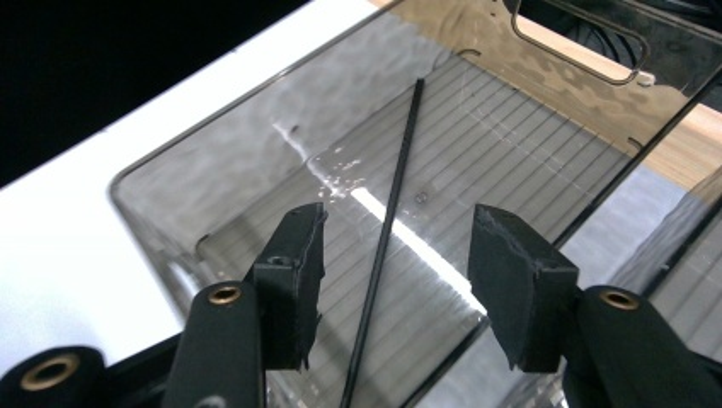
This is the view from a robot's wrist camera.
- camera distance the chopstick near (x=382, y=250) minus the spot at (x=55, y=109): -10cm
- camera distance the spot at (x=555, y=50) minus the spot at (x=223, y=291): 17cm
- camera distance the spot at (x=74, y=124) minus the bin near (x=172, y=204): 12cm
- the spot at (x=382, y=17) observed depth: 22cm
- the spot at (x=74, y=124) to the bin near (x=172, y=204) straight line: 20cm
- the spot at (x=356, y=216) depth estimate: 23cm
